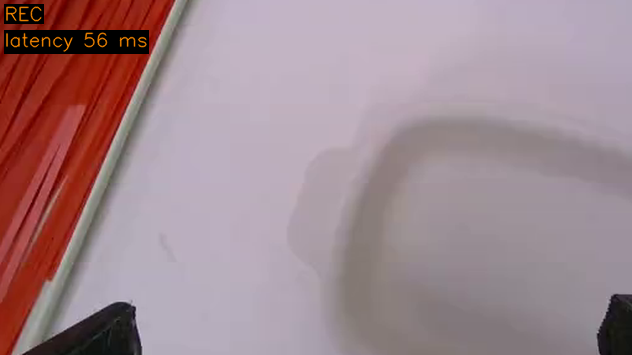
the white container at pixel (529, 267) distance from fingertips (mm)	188
